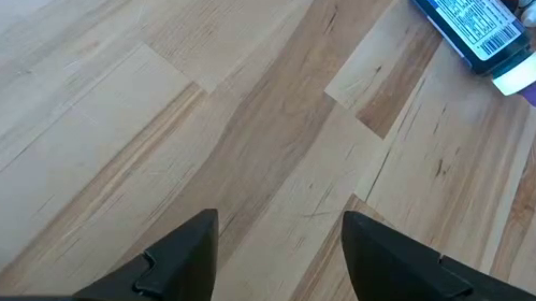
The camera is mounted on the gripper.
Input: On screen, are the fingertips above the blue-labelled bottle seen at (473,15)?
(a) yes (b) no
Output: (b)
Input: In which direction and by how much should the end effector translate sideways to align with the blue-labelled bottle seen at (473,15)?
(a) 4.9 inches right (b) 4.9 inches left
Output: (a)
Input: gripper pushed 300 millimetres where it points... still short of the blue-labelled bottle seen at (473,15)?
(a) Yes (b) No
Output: (b)
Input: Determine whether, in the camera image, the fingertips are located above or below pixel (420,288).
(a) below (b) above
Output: (b)
